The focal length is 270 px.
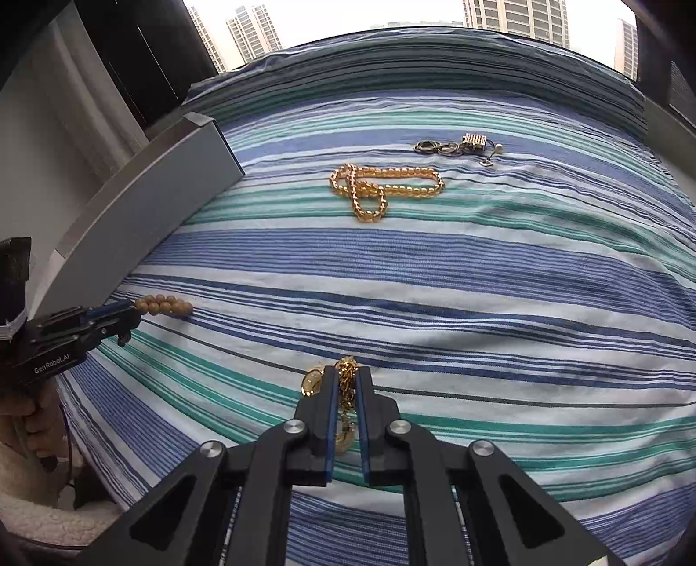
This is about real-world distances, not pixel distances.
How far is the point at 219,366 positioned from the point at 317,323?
84mm

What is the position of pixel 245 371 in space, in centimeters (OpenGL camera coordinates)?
(-7.2, -6.1, -17.2)

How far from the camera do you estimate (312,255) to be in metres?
0.217

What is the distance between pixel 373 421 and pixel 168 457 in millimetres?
185

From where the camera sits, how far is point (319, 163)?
0.989 ft

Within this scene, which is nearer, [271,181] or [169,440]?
[169,440]

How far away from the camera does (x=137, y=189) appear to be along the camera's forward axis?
0.243 meters

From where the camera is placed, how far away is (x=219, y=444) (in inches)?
2.35

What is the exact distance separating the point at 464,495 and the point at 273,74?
70.1 cm

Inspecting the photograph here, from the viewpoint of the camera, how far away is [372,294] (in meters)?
0.182

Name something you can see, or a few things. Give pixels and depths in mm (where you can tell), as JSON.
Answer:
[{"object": "striped sheet", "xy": [481, 270], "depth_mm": 171}, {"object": "yellow bead necklace", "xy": [380, 187]}, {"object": "silver keychain charm", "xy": [464, 145], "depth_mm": 254}]

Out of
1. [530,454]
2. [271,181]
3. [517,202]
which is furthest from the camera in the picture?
[271,181]

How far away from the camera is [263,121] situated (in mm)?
474

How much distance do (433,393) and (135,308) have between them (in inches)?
9.30

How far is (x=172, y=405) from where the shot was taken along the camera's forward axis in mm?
167

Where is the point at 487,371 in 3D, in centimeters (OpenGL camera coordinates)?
(8.1, -5.0, -13.5)

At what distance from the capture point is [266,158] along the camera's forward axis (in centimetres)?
34.8

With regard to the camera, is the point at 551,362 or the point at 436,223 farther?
the point at 436,223
